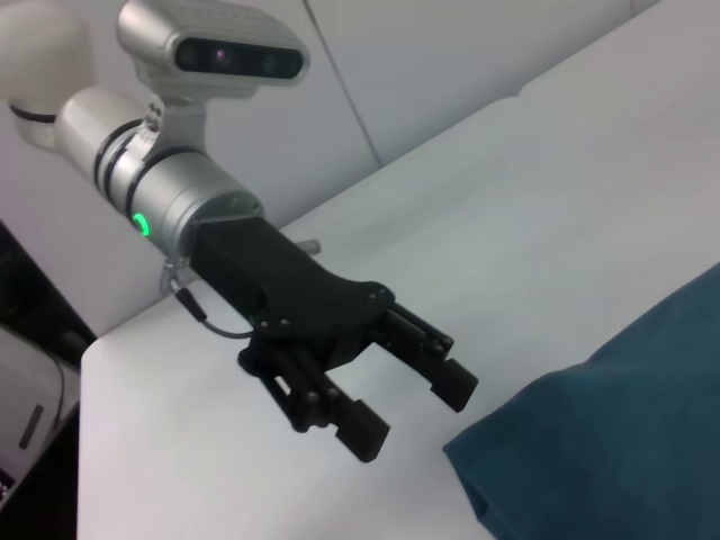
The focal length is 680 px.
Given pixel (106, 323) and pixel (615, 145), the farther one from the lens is pixel (106, 323).
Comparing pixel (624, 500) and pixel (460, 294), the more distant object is pixel (460, 294).
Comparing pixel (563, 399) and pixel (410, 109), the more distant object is pixel (410, 109).
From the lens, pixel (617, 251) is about 19.0 inches away.
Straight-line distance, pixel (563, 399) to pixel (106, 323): 22.0 inches.
